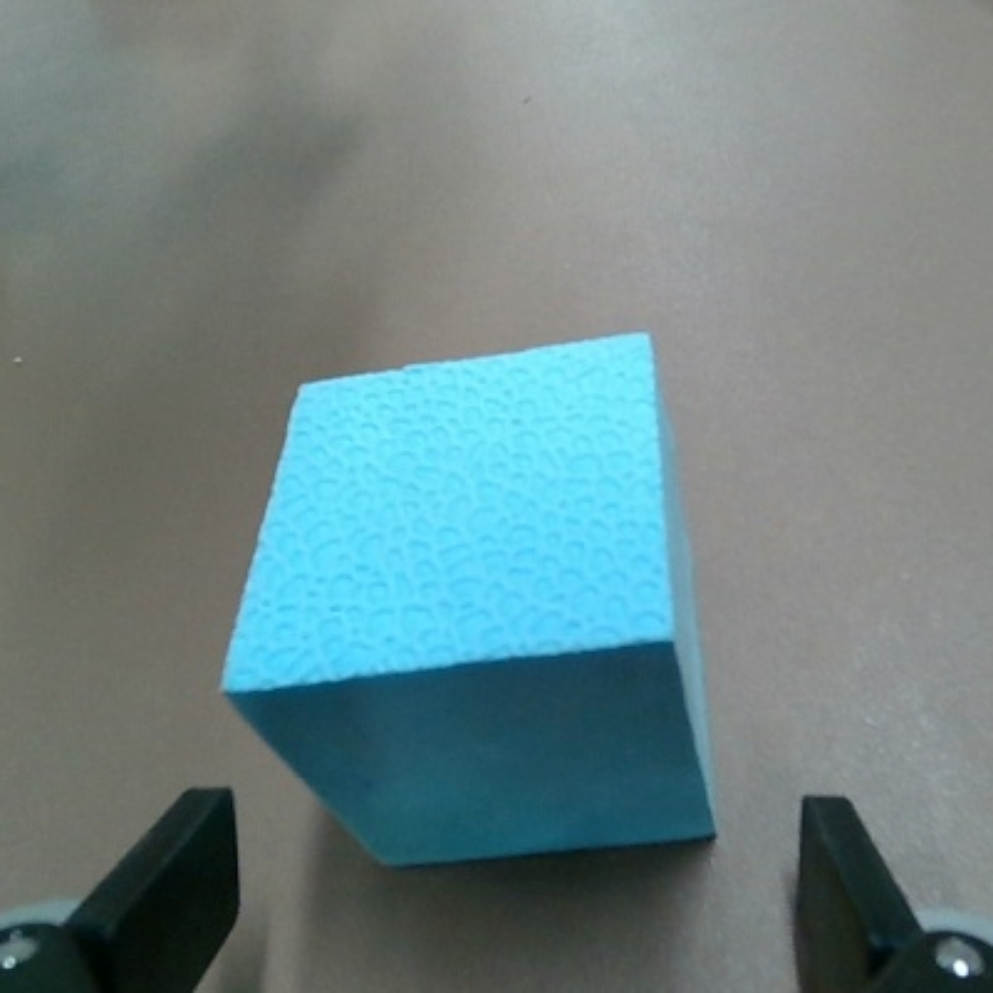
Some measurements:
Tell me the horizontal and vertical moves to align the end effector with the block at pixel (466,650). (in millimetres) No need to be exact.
Left by 6 mm / up by 40 mm.
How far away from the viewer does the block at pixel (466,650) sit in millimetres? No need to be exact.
124 mm.
